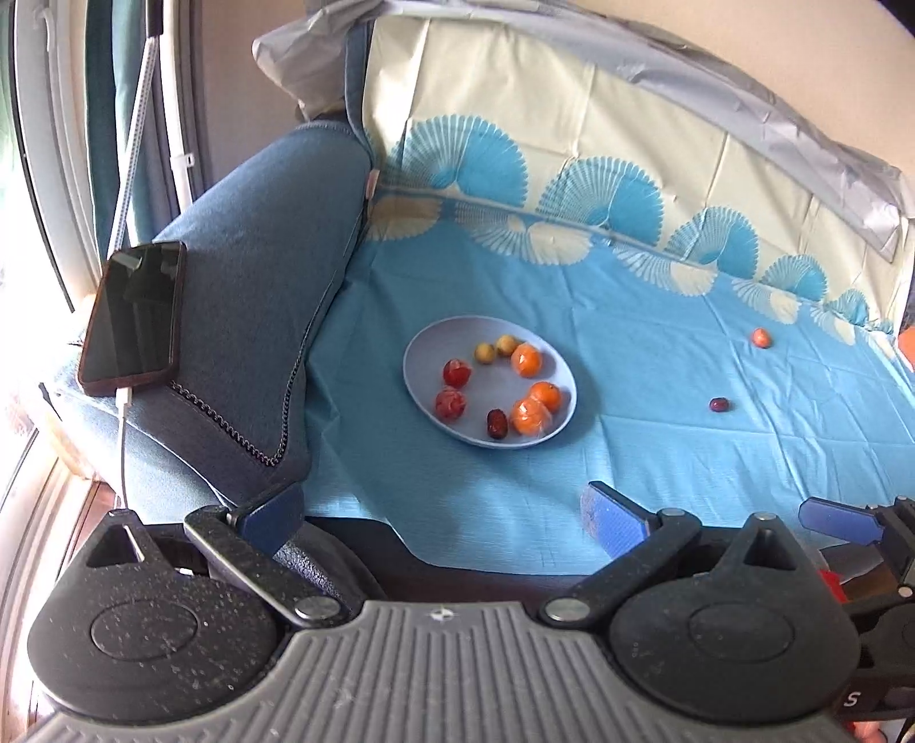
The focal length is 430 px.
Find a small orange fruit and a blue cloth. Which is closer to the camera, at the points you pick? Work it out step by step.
Small orange fruit: pixel (548, 393), depth ≈ 45.6 cm
Blue cloth: pixel (636, 370), depth ≈ 55.2 cm
Compare the depths: 45.6 < 55.2
Answer: small orange fruit
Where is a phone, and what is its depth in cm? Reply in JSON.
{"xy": [131, 334], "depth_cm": 23.8}
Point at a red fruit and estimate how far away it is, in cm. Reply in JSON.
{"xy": [456, 372], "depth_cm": 46.5}
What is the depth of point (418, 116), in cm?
65.1
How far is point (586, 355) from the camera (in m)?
0.559
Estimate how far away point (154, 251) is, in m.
0.294
